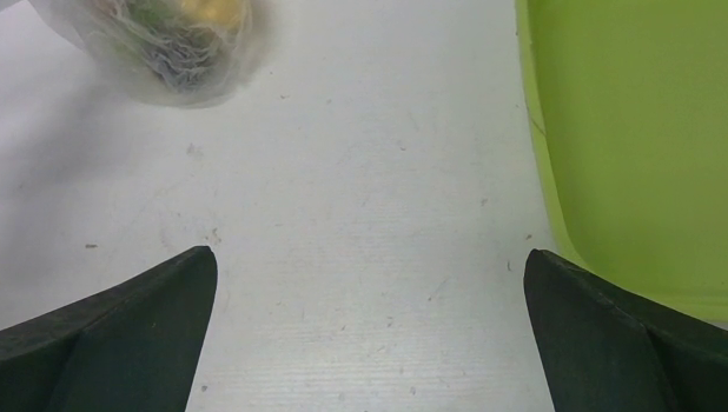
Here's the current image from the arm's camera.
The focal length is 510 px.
Going straight from pixel (54,399) to the bag seen at (149,22) covers 0.49 m.
When pixel (569,181) and the bag seen at (149,22) are compared by distance to the camera, the closer is pixel (569,181).
Of pixel (130,257) and pixel (54,399), the one sitting further away is pixel (130,257).
In this image, the depth of pixel (84,79) is roughly 0.58 m.
